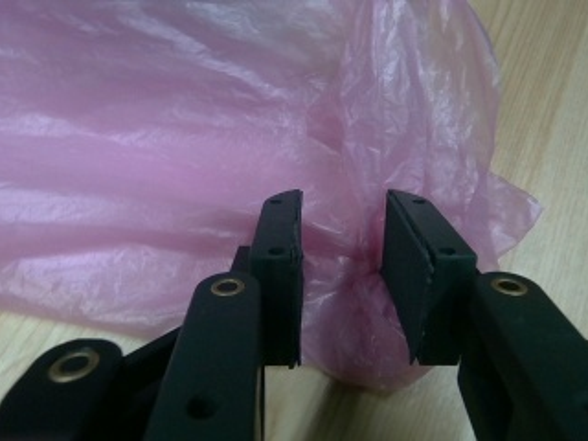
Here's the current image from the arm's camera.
### Check whether the distance from the camera to point x=519, y=331 is below 1 inch.
No.

### Of point x=379, y=203 and point x=498, y=56, which sits deeper in the scene?
Point x=498, y=56.

### How far into the scene is point x=445, y=298, counting from the camera, in inches?
~2.9 inches.

### What's nearer the camera in this picture, point x=465, y=263 or point x=436, y=125?
Point x=465, y=263.

### What's the z-distance of point x=179, y=103 from the camera, in inches?
~5.0 inches.

